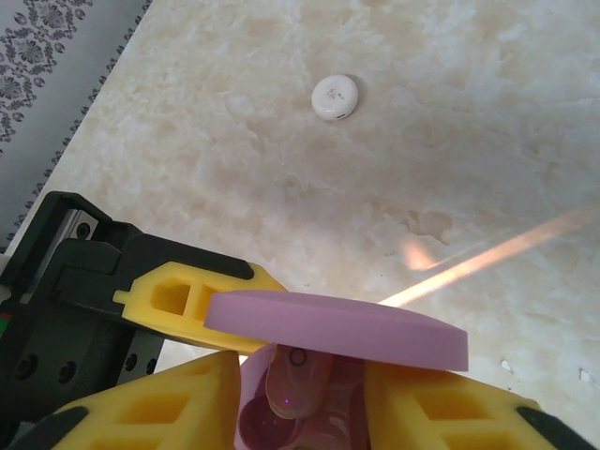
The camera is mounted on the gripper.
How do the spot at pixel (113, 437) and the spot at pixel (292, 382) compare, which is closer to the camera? The spot at pixel (113, 437).
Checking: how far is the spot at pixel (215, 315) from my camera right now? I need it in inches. 3.2 inches.
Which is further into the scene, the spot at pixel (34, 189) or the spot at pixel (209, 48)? The spot at pixel (34, 189).
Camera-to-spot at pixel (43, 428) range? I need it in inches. 2.3 inches.
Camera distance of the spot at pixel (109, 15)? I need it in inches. 23.0 inches.
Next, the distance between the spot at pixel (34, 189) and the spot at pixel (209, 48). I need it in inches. 14.6 inches.
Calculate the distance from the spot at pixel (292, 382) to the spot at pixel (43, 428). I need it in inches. 1.9 inches.
